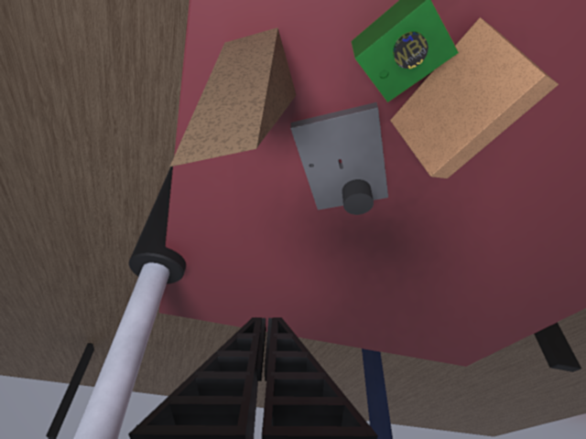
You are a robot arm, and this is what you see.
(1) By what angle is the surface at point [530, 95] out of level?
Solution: 26°.
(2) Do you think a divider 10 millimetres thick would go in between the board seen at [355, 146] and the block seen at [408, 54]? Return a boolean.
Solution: True
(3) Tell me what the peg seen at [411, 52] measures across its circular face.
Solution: 26 millimetres.
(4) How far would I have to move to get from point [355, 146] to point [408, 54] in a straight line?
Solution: 122 millimetres.
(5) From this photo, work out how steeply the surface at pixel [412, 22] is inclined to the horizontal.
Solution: 0°.
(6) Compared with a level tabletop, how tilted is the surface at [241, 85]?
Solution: 90°.
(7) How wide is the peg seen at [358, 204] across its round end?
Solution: 37 millimetres.
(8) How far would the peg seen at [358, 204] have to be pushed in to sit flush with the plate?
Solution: 26 millimetres.
